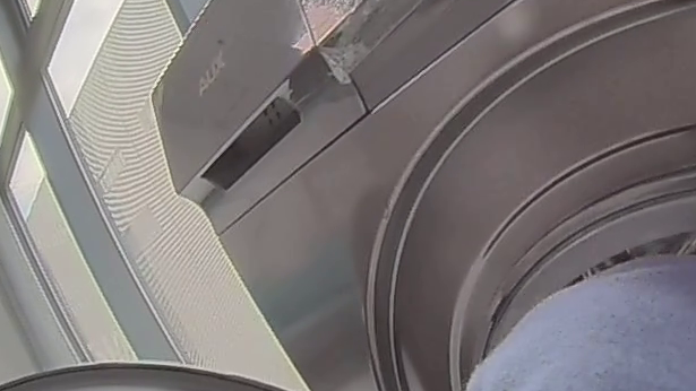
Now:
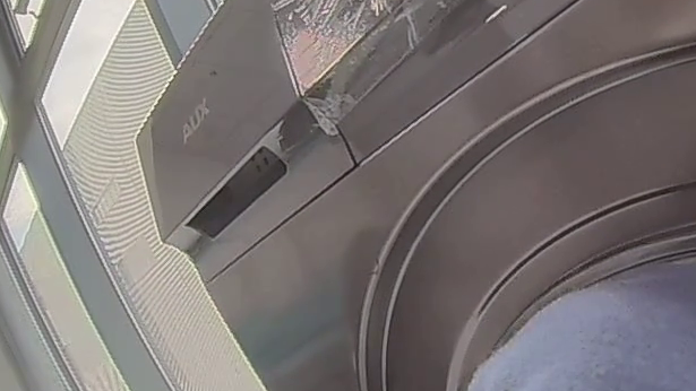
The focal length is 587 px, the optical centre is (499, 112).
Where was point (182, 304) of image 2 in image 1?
[189, 270]
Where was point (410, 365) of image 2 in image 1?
[416, 316]
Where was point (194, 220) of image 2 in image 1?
[207, 173]
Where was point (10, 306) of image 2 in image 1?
[18, 275]
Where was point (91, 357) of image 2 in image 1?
[97, 323]
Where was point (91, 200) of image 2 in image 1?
[97, 168]
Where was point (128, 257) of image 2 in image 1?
[136, 224]
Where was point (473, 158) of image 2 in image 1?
[480, 104]
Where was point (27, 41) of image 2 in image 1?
[33, 10]
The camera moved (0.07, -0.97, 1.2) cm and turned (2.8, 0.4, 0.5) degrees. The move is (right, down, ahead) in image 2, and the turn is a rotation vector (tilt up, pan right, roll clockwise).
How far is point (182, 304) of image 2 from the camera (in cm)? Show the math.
Same point in image 1: (189, 270)
Lens distortion: too large to triangulate
Depth ≈ 186.1 cm
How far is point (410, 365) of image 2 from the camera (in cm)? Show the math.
Same point in image 1: (416, 316)
Lens distortion: too large to triangulate
Depth ≈ 29.7 cm
